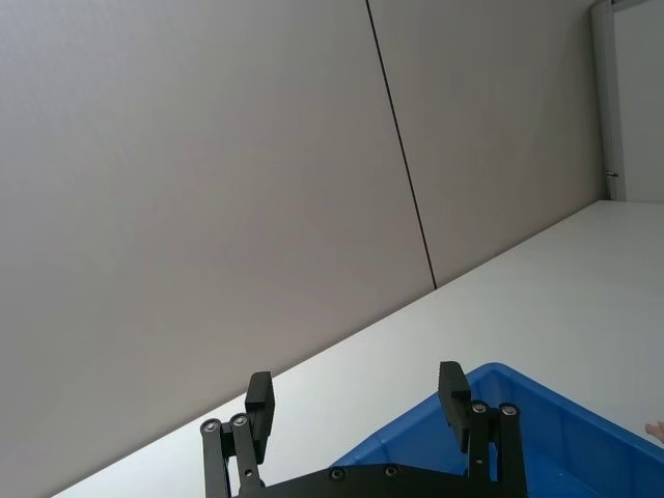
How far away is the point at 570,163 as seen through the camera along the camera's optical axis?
73.3cm

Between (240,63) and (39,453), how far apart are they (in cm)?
47.8

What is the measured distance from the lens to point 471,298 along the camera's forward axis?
58.5 centimetres

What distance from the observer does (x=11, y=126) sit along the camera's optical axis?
387 millimetres

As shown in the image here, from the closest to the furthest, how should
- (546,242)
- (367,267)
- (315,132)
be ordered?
(315,132) < (367,267) < (546,242)

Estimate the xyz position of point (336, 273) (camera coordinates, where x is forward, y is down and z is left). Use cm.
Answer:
(56.6, 4.2, -0.4)

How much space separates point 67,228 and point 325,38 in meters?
0.371

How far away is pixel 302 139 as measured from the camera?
518mm

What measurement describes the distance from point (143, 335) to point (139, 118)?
24.0 centimetres

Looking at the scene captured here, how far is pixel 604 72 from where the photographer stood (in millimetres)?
680

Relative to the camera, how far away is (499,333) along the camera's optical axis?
496 mm

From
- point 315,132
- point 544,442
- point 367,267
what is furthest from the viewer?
point 367,267

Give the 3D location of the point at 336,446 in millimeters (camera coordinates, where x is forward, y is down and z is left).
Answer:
(396, 198, -3)

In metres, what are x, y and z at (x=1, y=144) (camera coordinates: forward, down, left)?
(0.384, -0.093, 0.316)

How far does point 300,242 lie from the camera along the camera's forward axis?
0.536 m

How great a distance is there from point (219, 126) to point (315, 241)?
18.7 cm

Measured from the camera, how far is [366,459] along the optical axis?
0.944 ft

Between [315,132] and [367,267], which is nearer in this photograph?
[315,132]

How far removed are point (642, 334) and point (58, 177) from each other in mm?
627

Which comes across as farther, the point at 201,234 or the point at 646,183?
the point at 646,183

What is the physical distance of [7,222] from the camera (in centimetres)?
39.3

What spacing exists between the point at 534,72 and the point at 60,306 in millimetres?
743

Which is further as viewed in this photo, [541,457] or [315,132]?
[315,132]
